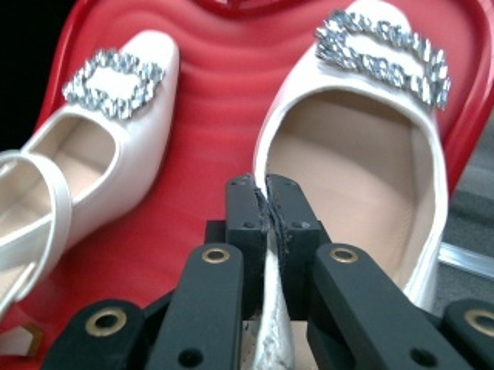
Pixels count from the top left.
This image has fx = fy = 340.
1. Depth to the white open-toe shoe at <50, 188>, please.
It's roughly 5.9 in from the lens.
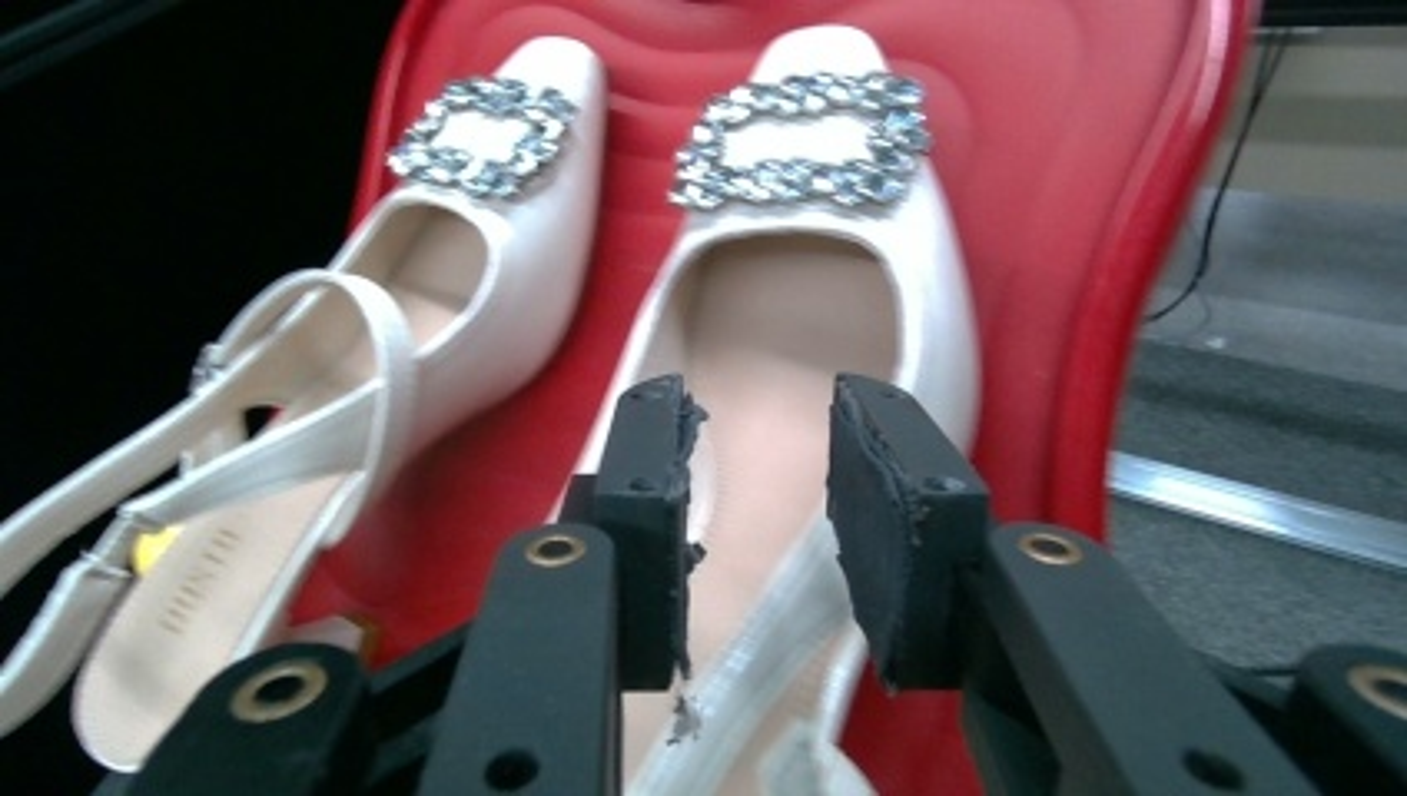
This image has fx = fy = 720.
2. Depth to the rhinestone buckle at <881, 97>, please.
It's roughly 6.6 in from the lens.
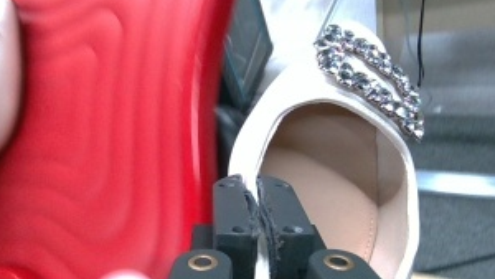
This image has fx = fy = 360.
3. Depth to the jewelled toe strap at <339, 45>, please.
It's roughly 5.5 in from the lens.
